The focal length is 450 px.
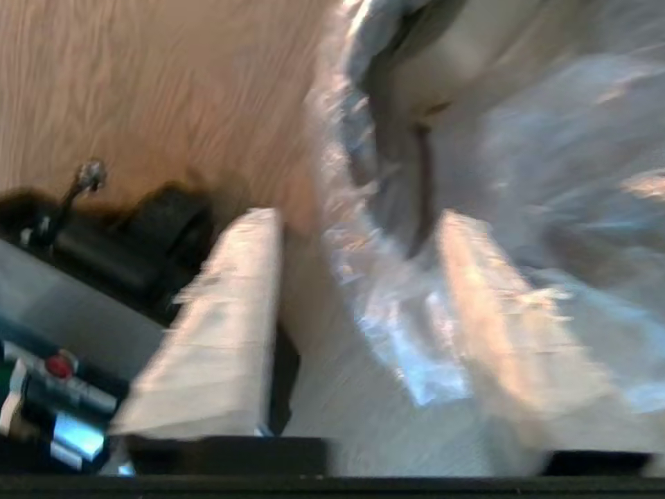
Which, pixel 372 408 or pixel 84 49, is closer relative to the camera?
pixel 84 49

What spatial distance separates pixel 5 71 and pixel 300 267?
0.47m

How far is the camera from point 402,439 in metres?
0.73

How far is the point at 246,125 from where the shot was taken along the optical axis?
531mm

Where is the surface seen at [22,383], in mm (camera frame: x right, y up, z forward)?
(-397, -172, 557)

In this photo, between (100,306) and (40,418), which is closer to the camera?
(100,306)

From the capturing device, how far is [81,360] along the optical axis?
437 millimetres

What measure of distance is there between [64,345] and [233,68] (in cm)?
34.4

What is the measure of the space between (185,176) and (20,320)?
25.5 centimetres

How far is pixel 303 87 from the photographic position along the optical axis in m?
0.50

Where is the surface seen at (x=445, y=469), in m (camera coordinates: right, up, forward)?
(0.187, -0.365, 0.739)

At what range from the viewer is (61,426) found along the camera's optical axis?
0.57 metres

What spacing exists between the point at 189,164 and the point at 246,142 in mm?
89

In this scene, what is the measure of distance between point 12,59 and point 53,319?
0.37 m

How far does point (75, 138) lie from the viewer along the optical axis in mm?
597

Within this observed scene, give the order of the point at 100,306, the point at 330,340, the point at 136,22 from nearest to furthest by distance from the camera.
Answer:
the point at 100,306, the point at 136,22, the point at 330,340

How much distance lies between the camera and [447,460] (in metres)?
0.72

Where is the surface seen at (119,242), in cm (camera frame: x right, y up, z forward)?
(-21.1, 0.6, 43.5)

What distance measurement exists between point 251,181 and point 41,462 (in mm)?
371

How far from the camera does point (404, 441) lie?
0.73 m

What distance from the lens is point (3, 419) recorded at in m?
0.57

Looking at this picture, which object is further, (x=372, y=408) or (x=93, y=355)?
(x=372, y=408)

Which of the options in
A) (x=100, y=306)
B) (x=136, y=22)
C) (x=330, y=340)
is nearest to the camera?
(x=100, y=306)
